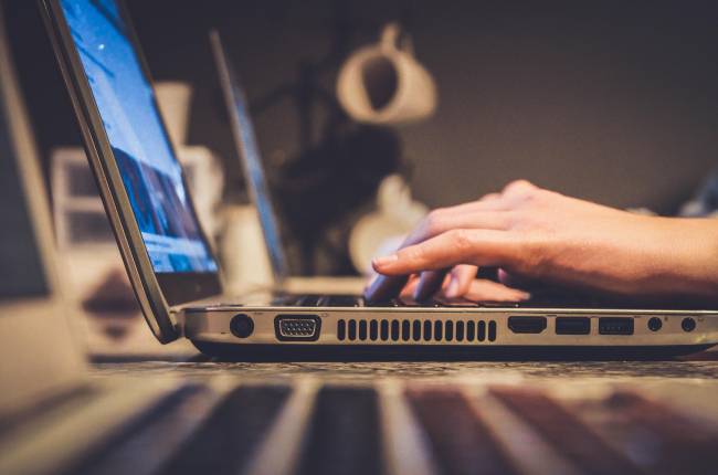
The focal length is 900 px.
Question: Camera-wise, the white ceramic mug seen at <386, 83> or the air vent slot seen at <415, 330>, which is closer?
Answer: The air vent slot.

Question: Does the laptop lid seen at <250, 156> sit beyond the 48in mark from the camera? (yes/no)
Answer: No.

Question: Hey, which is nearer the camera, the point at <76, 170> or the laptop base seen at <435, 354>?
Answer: The laptop base seen at <435, 354>.

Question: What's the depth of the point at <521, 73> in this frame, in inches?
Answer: 44.7in.

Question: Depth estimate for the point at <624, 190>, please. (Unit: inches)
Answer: 44.4in.

